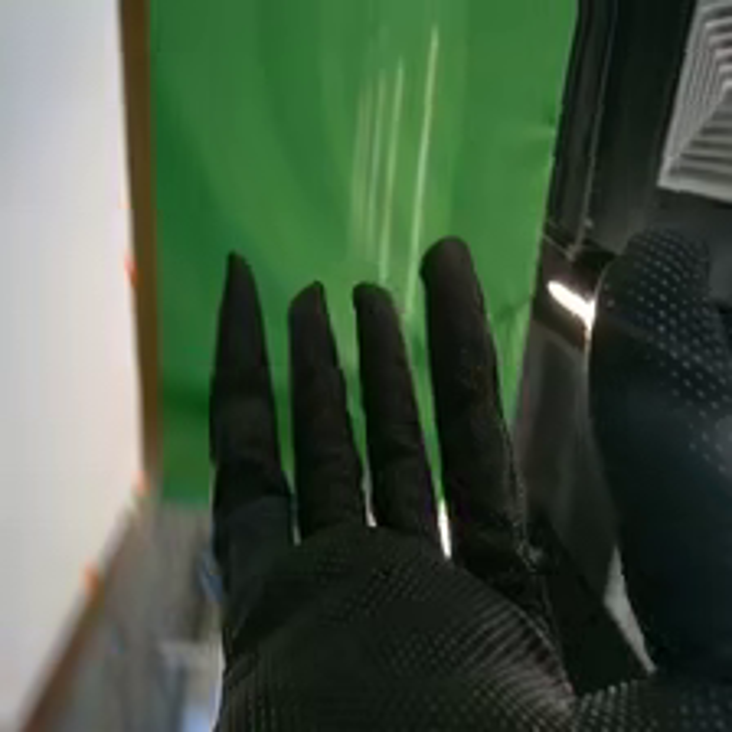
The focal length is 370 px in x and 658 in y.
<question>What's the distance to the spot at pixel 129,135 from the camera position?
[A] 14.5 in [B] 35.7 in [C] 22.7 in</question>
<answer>A</answer>
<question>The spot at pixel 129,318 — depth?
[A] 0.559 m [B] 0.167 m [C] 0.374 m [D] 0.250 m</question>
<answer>C</answer>
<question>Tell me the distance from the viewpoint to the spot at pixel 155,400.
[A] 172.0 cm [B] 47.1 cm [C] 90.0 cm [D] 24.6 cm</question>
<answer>B</answer>
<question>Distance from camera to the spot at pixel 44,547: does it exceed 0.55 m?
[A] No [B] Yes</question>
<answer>A</answer>
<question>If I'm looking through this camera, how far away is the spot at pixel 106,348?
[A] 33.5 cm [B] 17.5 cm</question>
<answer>A</answer>
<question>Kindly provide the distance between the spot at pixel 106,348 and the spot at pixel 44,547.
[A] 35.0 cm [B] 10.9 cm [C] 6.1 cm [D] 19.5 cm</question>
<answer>B</answer>
